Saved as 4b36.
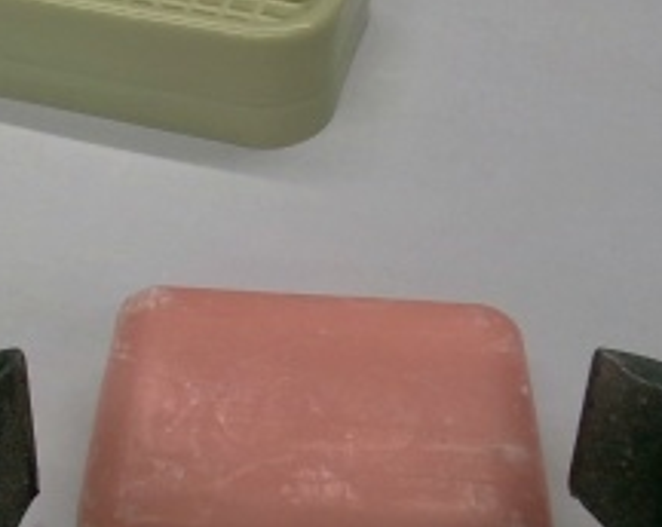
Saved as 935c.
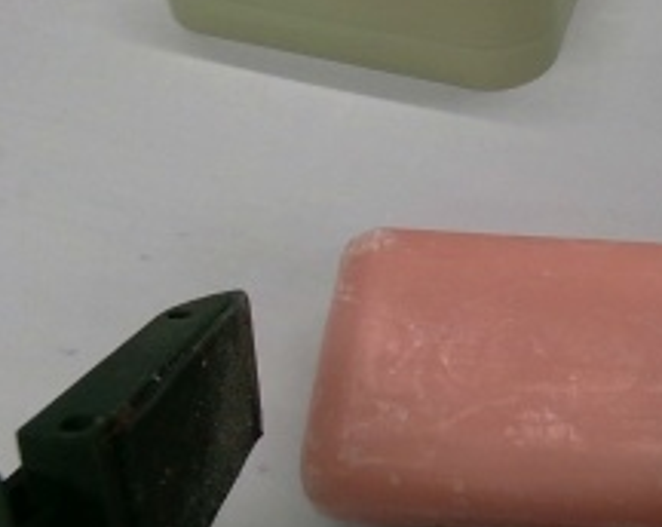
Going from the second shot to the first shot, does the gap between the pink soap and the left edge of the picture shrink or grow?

shrink

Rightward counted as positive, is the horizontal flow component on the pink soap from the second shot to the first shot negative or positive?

negative

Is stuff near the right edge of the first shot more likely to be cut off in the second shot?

yes

